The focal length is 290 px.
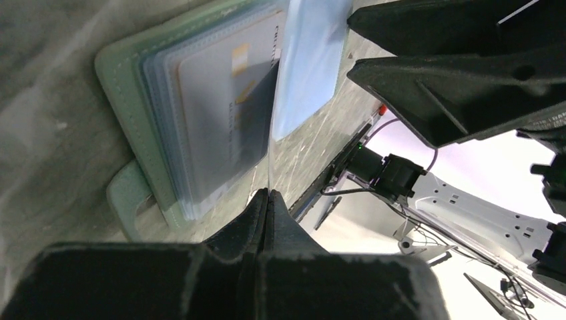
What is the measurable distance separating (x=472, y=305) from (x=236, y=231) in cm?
111.8

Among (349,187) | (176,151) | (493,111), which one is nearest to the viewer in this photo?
(176,151)

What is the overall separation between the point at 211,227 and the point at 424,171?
45.3 cm

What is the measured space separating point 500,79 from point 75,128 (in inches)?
6.78

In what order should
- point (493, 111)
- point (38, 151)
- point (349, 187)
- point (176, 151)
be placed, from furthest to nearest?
point (349, 187)
point (493, 111)
point (176, 151)
point (38, 151)

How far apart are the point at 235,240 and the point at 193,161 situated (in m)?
0.045

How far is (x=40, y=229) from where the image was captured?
0.084m

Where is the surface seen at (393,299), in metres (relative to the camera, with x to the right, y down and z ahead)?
(0.012, 0.015, 0.030)

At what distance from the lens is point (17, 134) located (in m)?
0.065

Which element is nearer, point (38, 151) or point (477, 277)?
point (38, 151)

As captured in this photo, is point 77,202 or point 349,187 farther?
point 349,187

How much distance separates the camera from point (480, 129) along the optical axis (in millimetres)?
164

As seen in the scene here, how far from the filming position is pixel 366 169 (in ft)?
1.869

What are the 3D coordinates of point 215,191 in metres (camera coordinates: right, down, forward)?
(-0.033, 0.015, 0.145)

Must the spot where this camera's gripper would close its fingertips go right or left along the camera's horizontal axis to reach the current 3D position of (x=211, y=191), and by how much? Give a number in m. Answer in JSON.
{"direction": "left", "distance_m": 0.028}

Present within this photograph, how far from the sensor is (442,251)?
85.3 centimetres

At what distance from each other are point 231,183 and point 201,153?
0.143 feet

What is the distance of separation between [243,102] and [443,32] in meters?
0.139

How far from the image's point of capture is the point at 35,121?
0.067m

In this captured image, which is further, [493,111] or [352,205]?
[352,205]

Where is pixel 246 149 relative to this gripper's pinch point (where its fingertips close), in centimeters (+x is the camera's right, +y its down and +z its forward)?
(-1.3, -2.4, 0.2)

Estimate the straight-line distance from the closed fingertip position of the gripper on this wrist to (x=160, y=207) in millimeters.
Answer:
53

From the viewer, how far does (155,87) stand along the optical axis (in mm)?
82

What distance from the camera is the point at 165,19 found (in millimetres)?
81

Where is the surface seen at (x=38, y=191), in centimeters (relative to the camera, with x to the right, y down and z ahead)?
(-6.6, 0.8, 7.7)

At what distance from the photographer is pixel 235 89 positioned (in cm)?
11.2

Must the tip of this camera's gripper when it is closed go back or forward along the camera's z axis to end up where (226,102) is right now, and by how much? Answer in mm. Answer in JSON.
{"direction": "back", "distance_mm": 37}
